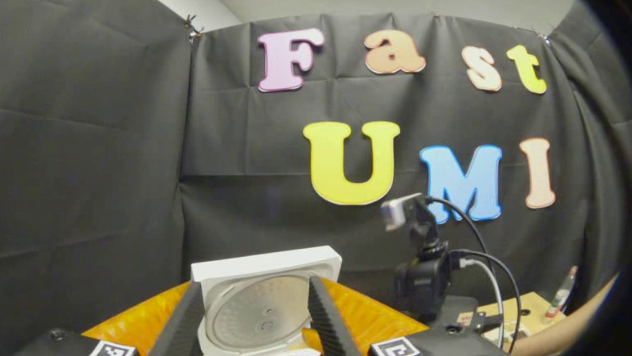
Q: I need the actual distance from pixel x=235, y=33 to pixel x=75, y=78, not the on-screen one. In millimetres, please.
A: approximately 839 mm
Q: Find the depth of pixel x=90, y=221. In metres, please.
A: approximately 0.550 m
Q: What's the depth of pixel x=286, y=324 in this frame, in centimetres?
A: approximately 44.4 cm
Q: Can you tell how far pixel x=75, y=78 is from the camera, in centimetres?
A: approximately 47.7 cm
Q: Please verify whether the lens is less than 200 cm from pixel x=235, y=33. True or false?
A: true
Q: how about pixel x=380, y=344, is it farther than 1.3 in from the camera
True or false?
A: true
